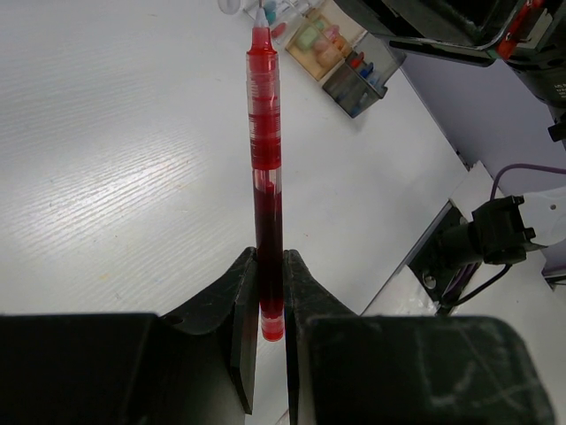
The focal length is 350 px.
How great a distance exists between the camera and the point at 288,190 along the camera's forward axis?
44.0 cm

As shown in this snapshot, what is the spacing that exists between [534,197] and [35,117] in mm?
557

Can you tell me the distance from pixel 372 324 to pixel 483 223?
525mm

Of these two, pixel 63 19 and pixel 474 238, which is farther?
pixel 474 238

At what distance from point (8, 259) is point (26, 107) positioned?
0.456 ft

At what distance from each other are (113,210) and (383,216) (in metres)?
0.370

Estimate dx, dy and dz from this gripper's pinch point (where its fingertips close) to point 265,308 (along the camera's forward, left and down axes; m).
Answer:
(-0.016, 0.002, 0.019)

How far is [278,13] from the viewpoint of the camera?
530mm

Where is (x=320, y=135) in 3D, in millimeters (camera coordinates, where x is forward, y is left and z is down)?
(507, -51, -121)

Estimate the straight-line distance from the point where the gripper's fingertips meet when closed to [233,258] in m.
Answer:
0.227

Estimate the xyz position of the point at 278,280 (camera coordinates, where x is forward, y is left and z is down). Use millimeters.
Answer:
(129, 3, 23)

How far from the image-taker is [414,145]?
636 mm

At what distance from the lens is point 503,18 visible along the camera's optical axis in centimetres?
9.8

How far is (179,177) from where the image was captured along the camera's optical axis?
1.198 feet

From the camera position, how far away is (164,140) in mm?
370

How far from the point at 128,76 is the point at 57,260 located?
208 mm

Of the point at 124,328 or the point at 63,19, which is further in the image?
the point at 63,19

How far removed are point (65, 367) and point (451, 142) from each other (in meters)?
0.857

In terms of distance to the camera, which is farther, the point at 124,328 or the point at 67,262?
the point at 67,262

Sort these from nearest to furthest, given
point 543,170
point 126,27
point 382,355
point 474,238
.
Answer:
1. point 382,355
2. point 126,27
3. point 474,238
4. point 543,170

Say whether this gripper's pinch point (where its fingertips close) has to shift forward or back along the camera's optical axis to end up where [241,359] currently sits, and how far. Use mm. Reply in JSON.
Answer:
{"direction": "back", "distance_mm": 63}

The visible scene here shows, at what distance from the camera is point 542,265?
2.483 ft

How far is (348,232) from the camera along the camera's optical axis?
1.550 feet

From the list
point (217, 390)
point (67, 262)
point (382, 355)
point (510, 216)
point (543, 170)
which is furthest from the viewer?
point (543, 170)

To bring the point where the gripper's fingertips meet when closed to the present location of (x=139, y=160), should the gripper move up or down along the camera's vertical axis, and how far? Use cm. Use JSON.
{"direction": "up", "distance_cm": 7.4}

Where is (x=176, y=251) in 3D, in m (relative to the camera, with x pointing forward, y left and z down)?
(0.338, 0.107, 0.033)

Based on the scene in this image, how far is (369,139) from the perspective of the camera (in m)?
0.567
